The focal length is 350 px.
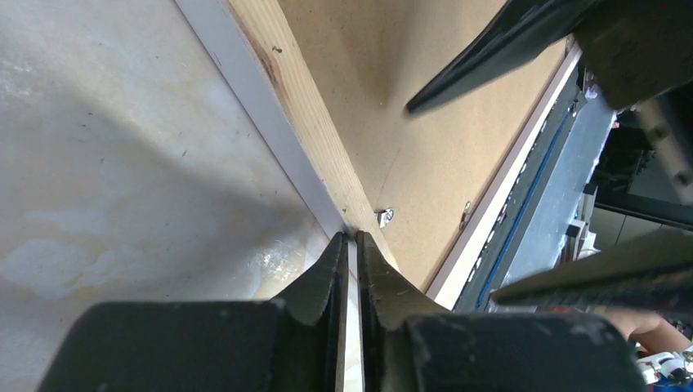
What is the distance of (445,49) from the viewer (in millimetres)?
187

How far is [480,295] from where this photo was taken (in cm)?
40.4

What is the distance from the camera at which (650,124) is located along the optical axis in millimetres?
140

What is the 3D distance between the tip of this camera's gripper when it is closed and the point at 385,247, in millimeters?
26

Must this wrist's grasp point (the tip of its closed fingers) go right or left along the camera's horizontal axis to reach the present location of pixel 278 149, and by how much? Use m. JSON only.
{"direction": "left", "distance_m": 0.026}

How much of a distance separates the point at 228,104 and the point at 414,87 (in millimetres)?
100

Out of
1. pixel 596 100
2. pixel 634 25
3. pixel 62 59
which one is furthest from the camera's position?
pixel 596 100

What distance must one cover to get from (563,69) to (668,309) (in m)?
0.331

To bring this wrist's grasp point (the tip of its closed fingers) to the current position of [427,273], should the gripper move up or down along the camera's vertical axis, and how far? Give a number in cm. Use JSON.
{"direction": "down", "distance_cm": 3.5}

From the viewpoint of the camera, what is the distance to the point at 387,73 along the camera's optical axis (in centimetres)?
15.6

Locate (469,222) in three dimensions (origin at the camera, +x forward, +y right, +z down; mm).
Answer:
(277, 92, 21)

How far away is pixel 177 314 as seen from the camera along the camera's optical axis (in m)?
0.032

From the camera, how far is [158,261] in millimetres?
106

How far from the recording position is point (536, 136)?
40.4 cm

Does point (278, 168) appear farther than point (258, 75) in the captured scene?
Yes

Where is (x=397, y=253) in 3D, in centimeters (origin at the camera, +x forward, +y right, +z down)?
(20.8, 2.7, 3.4)

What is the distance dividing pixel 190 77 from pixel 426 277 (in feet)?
0.655

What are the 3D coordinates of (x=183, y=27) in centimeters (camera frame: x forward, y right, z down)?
(9.3, -4.5, -4.5)

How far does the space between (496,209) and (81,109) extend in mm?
357

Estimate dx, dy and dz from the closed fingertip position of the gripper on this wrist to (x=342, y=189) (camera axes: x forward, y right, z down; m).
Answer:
(-0.018, -0.004, -0.022)

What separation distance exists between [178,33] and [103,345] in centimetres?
8.7

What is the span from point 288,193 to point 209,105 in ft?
0.152

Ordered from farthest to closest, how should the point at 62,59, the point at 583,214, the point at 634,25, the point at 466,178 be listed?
the point at 583,214
the point at 466,178
the point at 634,25
the point at 62,59

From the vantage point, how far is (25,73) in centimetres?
7.3

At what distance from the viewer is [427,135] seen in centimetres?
20.0

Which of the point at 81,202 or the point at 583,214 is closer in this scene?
the point at 81,202

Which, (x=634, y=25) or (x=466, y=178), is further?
(x=466, y=178)
